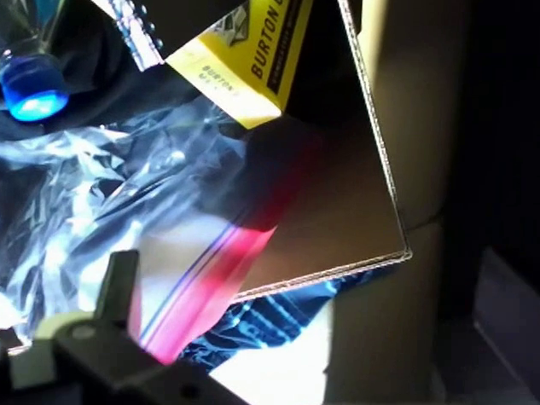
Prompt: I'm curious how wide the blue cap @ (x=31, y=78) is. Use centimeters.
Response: Probably around 3.0 centimeters.

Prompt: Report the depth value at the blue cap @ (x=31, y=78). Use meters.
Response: Looks like 0.314 meters.

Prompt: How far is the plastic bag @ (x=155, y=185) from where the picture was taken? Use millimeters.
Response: It's roughly 407 millimeters from the lens.

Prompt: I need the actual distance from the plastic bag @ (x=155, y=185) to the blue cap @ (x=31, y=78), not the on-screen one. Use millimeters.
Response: Around 120 millimeters, point to point.

